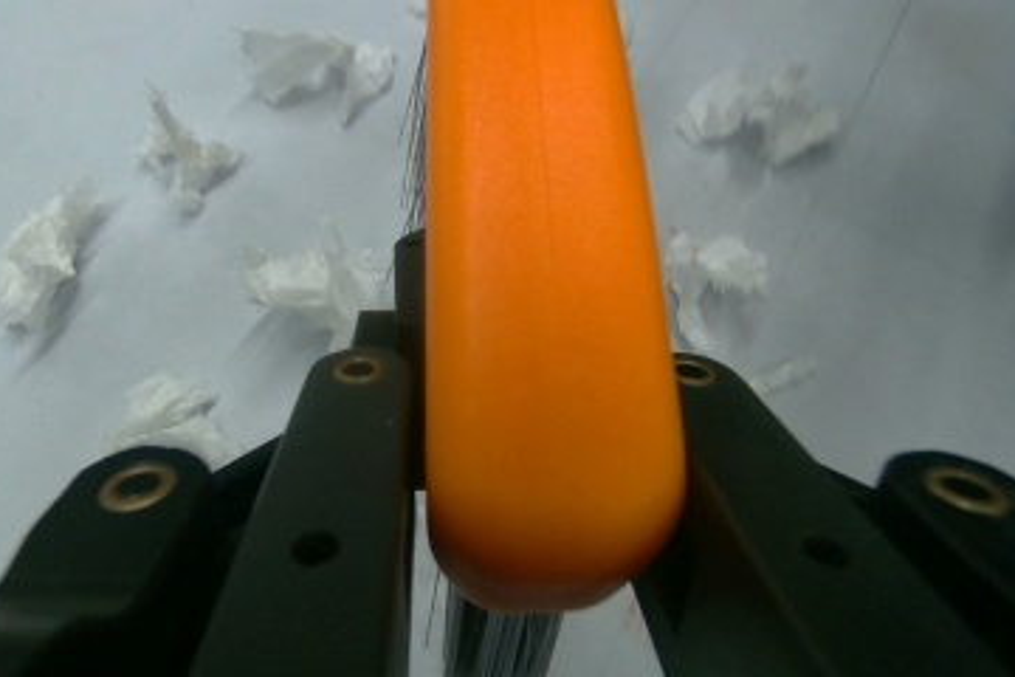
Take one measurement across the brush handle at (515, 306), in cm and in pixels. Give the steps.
Actual span ≈ 2.9 cm
Edges: (429, 306), (663, 306)
Span in pixels = 663 - 429 = 234 px
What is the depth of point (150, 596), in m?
0.05
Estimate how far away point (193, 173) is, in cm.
23.6
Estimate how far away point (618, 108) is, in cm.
8.4
